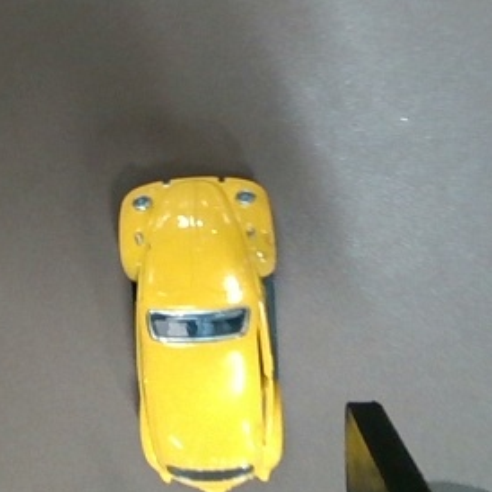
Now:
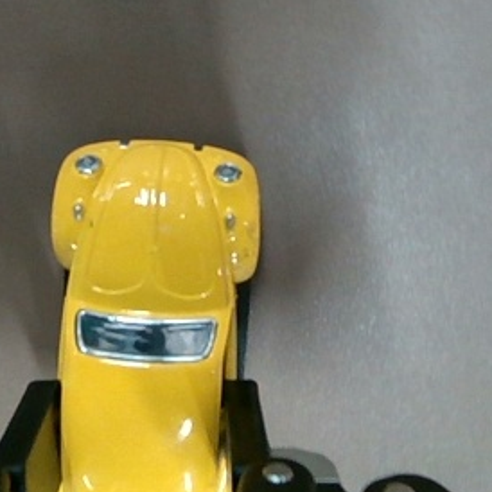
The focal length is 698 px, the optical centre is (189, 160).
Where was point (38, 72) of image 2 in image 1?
[65, 110]
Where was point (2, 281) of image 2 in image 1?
[70, 271]
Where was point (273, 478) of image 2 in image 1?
on the gripper
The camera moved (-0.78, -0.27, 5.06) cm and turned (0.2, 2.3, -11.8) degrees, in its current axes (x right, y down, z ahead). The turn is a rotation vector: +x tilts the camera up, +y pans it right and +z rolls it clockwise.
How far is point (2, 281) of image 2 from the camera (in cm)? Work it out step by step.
Match in image 1: (70, 271)
Lens distortion: small
Without the rotation = (70, 271) rotated by (-0.2, -2.3, 11.8) degrees = (20, 245)
Shift in y = 245 - 281 = -36 px
Pixels from centre = 245 - 160 = 85 px
Depth = (focal length × move down - pixels from centre × move ahead) / shift = (698 × (-0.27) - 85 × 5.06) / (-36) = (-188.46 - 430.1) / (-36) = -618.56 / (-36) = 17.2 cm
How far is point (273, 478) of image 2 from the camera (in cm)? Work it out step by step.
Match in image 1: it moves with the camera, so can't triangulate
Depth by eye ≈ 11.4 cm
